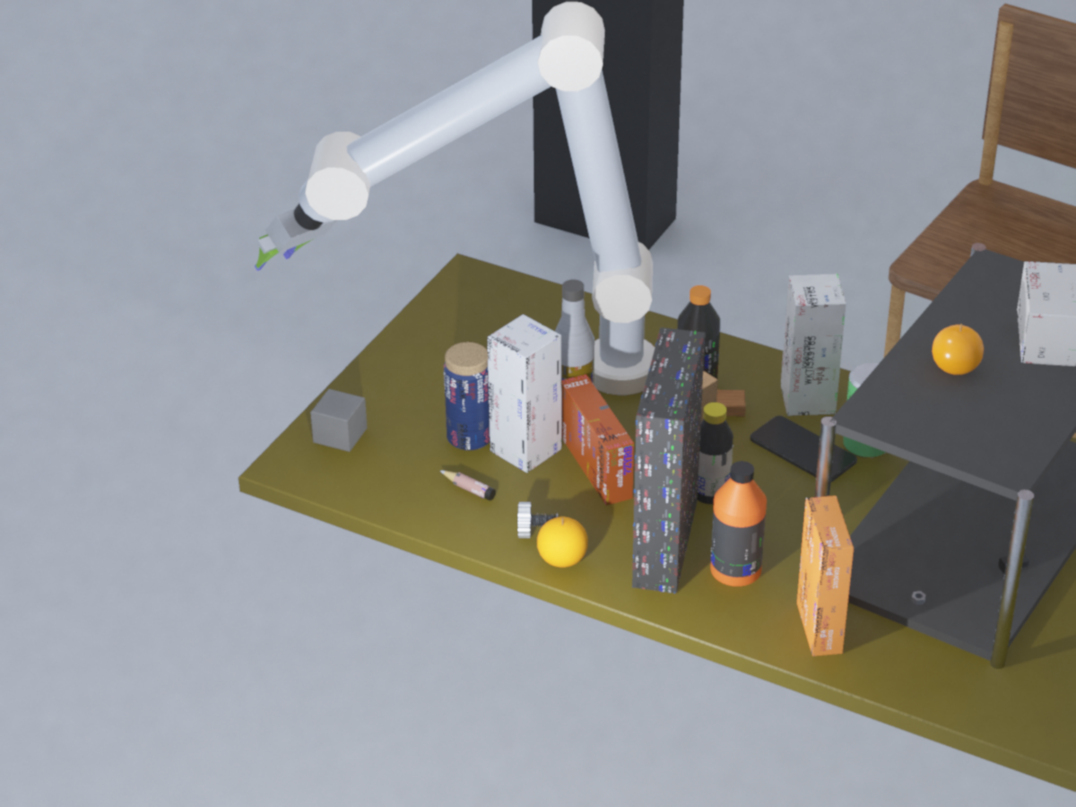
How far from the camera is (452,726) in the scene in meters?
4.00

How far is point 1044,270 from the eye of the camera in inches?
112.82

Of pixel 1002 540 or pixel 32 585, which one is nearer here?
pixel 1002 540

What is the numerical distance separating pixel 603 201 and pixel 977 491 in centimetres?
64.3

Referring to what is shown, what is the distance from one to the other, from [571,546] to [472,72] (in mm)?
3075

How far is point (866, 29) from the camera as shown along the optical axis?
19.580 ft

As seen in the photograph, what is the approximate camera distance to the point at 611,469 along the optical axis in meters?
3.02

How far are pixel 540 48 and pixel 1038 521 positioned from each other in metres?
0.91

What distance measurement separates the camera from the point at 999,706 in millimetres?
2756

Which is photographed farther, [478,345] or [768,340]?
[768,340]

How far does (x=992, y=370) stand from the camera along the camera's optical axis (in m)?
2.83

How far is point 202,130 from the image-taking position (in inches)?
220.16

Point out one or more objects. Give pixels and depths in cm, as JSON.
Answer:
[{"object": "bottle", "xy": [714, 452], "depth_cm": 299.9}]

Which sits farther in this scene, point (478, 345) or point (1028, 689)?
point (478, 345)

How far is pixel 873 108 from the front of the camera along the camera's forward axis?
5648 mm

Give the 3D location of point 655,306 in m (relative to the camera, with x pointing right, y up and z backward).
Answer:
(0.262, 0.216, -4.994)

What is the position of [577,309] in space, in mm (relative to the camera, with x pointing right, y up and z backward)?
(54, 128, -3070)

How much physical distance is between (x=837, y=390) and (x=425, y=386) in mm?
592
